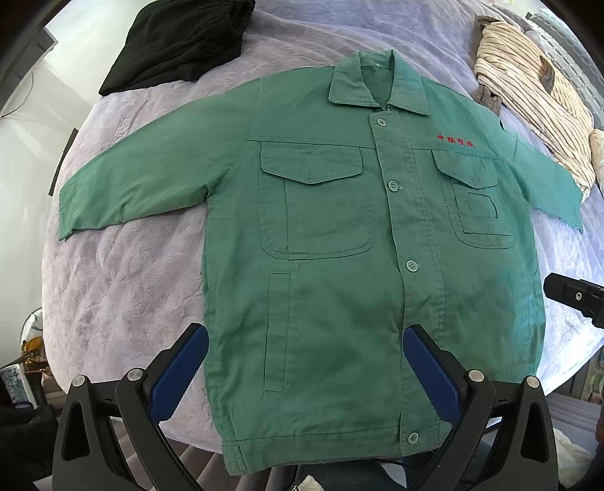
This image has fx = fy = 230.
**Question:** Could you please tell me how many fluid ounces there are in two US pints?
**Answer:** There are 32 US fluid ounces in two US pints.

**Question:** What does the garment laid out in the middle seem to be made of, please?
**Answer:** It seems to be made of woven fabric, possibly cotton or a cotton blend.

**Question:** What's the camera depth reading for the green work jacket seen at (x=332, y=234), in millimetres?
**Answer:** Estimated at 257 mm.

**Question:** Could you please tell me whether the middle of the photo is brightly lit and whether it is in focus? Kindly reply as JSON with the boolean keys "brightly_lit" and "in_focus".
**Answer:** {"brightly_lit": true, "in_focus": true}

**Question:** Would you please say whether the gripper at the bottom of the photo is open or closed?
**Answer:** The gripper is open, with its two fingers spread well apart.

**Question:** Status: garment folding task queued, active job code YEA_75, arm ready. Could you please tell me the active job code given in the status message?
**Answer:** The active job code is YEA_75.

